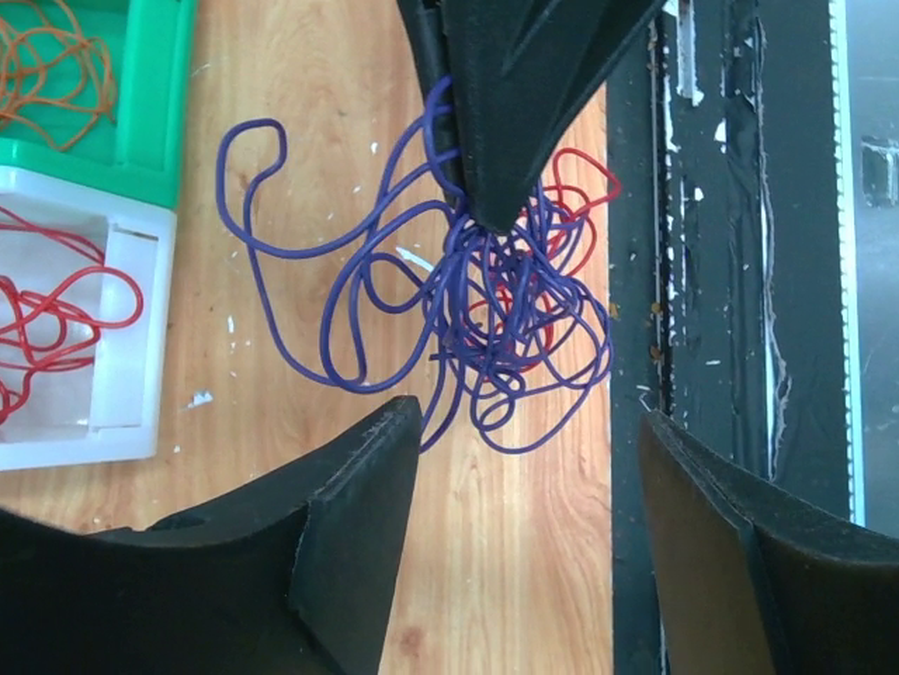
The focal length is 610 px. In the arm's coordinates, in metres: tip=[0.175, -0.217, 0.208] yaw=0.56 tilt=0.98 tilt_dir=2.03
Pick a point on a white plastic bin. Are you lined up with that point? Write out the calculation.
White plastic bin: pixel (58, 442)
Spot straight below the gripper: (480, 410)
Gap right in the image: about -0.182 m
Gap up in the image: about -0.016 m
Image right, in the arm's axes = (cos(yaw), sin(yaw)) = (cos(0.56), sin(0.56)) = (0.847, 0.531)
Image up, in the arm's axes = (-sin(yaw), cos(yaw)) = (-0.531, 0.847)
Move = gap right * image right + gap up * image up = -0.182 * (0.847, 0.531) + (-0.016) * (-0.531, 0.847) = (-0.146, -0.110) m
Target = tip + move = (0.175, -0.217) + (-0.146, -0.110) = (0.029, -0.327) m
Distance to move = sqrt((-0.146)^2 + (-0.110)^2) = 0.183 m
Lined up (within 0.02 m)? 0.183 >= 0.02, so no
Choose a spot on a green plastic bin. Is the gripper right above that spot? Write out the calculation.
Green plastic bin: pixel (124, 161)
Spot straight below the gripper: (480, 410)
Gap right in the image: about -0.171 m
Gap up in the image: about 0.112 m
Image right, in the arm's axes = (cos(yaw), sin(yaw)) = (cos(0.56), sin(0.56)) = (0.847, 0.531)
Image up, in the arm's axes = (-sin(yaw), cos(yaw)) = (-0.531, 0.847)
Move = gap right * image right + gap up * image up = -0.171 * (0.847, 0.531) + 0.112 * (-0.531, 0.847) = (-0.204, 0.004) m
Target = tip + move = (0.175, -0.217) + (-0.204, 0.004) = (-0.029, -0.213) m
Distance to move = sqrt((-0.204)^2 + 0.004^2) = 0.204 m
Lined up (within 0.02 m)? 0.204 >= 0.02, so no
